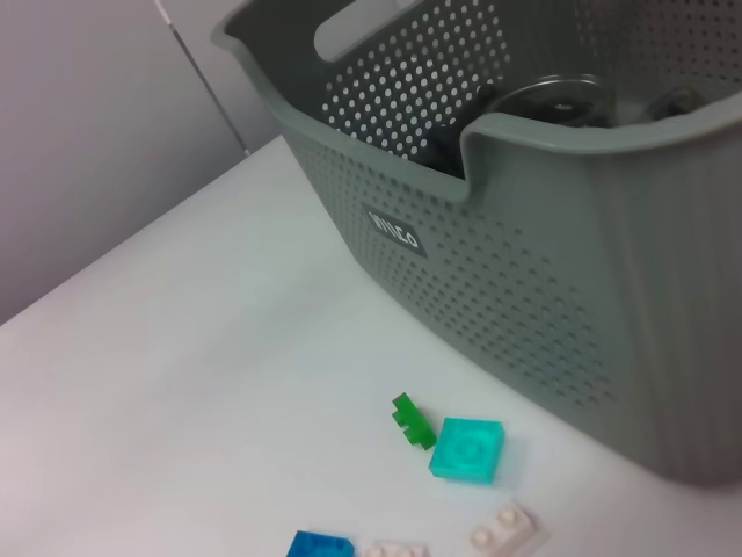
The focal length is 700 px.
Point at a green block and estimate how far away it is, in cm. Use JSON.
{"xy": [413, 419], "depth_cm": 38.7}
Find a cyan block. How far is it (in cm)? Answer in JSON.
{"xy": [466, 448], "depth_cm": 36.5}
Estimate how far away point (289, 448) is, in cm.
42.8
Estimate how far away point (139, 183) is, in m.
0.835
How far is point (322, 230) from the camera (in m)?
0.590
